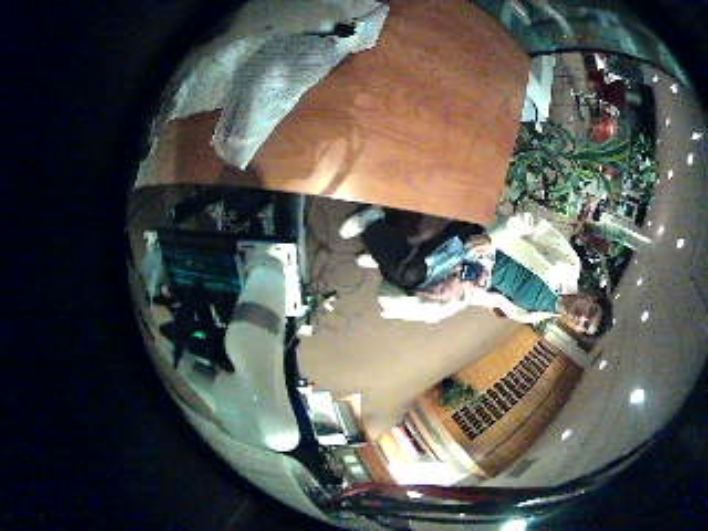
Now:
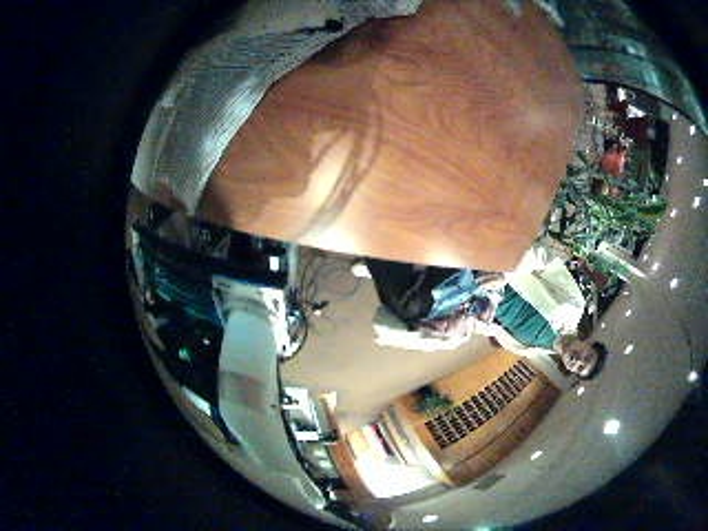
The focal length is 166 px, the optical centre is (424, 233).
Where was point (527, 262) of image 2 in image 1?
[513, 226]
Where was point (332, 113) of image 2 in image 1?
[322, 114]
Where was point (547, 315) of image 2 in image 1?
[543, 276]
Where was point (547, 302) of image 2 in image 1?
[541, 263]
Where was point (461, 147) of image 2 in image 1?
[405, 121]
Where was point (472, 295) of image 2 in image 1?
[462, 259]
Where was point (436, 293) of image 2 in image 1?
[429, 260]
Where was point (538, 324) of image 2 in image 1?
[536, 286]
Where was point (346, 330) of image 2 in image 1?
[359, 324]
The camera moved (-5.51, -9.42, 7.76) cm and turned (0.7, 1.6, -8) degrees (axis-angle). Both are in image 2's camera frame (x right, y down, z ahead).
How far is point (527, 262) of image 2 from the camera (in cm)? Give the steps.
Same point in image 1: (513, 226)
Lens distortion: too large to triangulate
Estimated depth ≈ 68.5 cm
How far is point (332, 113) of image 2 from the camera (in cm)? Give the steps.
Same point in image 1: (322, 114)
Lens distortion: too large to triangulate
Estimated depth ≈ 10.6 cm
